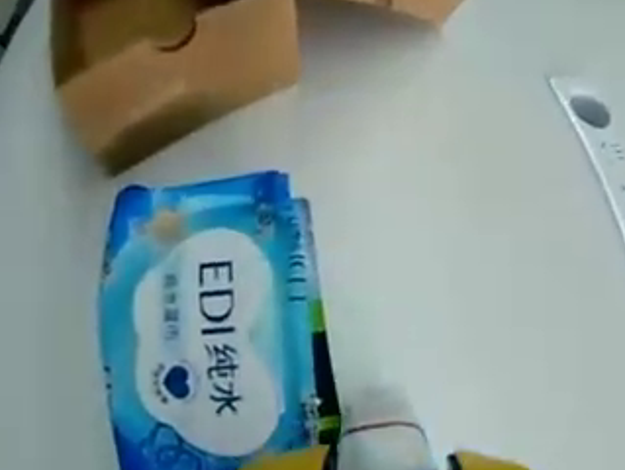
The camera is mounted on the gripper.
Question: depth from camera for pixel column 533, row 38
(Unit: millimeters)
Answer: 325 millimeters

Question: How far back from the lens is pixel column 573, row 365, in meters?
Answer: 0.206 meters

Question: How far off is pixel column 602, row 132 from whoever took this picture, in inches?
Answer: 10.9 inches

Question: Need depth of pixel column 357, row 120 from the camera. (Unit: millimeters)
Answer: 282 millimeters

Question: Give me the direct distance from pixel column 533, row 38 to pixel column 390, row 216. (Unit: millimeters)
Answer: 253 millimeters

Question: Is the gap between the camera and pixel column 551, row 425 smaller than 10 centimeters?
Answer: no

